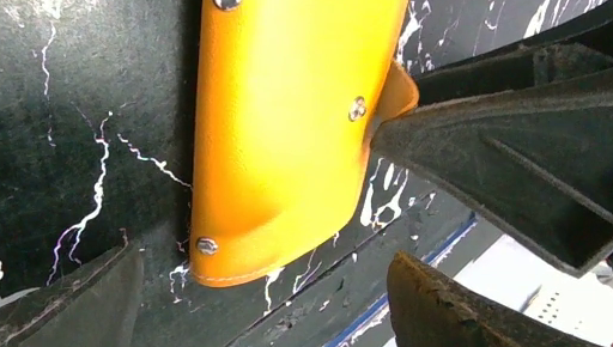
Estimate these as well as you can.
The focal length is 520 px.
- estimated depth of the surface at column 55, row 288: 10.1 cm.
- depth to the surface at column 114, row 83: 11.9 cm.
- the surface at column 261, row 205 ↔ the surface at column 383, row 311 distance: 20.1 cm.
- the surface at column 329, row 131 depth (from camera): 16.3 cm.
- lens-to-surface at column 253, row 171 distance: 14.8 cm.
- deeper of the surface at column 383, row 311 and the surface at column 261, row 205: The surface at column 383, row 311.
